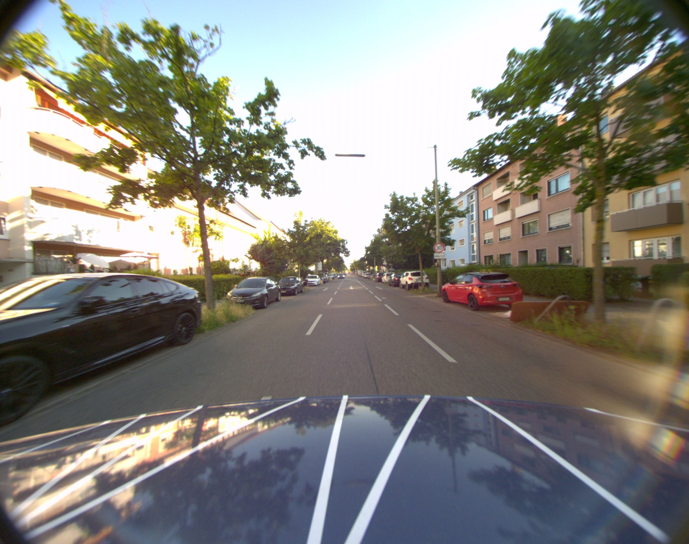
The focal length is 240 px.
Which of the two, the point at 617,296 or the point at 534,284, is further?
the point at 534,284

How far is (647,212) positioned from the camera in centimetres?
1257

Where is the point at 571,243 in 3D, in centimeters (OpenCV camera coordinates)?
(1675, -230, 1795)

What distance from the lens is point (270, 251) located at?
2735cm

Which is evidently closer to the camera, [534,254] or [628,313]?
[628,313]

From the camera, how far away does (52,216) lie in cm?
1353

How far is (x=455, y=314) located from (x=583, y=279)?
504cm

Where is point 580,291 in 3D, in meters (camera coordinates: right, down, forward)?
(9.13, 0.66, 9.40)

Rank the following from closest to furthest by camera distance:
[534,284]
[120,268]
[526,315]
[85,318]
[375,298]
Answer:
[85,318]
[526,315]
[534,284]
[375,298]
[120,268]

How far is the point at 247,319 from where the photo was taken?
9.44 meters

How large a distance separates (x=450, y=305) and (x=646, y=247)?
1304 cm

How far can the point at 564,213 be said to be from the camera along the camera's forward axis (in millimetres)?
18599

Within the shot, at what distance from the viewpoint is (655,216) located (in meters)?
12.3

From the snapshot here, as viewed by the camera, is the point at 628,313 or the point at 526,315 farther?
the point at 628,313

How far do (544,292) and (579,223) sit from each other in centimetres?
1068

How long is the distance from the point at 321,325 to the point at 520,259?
2399 centimetres

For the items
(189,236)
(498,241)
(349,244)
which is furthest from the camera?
(349,244)

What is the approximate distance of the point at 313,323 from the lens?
8.03 metres

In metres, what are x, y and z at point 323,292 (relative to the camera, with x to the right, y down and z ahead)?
(-1.89, 1.55, 20.73)

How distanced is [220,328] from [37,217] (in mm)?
14260

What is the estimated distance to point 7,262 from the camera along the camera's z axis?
11.2 meters

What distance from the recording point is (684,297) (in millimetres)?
6579

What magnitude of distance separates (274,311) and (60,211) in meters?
14.4
